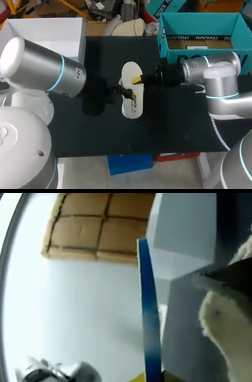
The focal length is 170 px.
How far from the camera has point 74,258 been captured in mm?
1559

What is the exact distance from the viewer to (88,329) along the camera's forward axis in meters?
1.54

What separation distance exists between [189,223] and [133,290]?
1236 mm

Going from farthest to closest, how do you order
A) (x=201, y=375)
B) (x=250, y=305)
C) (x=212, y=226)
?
(x=212, y=226)
(x=201, y=375)
(x=250, y=305)

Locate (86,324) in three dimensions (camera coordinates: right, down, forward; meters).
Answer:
(-0.393, 0.344, 1.547)

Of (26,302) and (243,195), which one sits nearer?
(243,195)

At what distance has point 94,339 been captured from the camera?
1539 millimetres

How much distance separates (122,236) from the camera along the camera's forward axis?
1.45 meters

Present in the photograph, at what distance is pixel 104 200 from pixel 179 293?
4.463ft

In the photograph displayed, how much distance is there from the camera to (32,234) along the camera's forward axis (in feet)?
5.35

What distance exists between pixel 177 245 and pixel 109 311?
50.78 inches

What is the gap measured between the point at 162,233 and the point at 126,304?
4.112 feet

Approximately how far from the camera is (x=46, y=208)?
1653 mm

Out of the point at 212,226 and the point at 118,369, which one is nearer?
the point at 212,226

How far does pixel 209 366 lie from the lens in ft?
0.85

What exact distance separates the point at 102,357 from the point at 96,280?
74.7 cm

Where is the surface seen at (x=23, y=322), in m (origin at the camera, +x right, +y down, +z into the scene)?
(-1.158, 0.320, 1.547)

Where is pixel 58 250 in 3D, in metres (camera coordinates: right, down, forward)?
(-0.659, -0.370, 1.479)

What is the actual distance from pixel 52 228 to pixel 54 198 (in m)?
0.52

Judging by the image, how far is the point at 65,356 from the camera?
1.52m

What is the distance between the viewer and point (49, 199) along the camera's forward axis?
1.67 meters

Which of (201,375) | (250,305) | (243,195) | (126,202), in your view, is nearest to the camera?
(250,305)
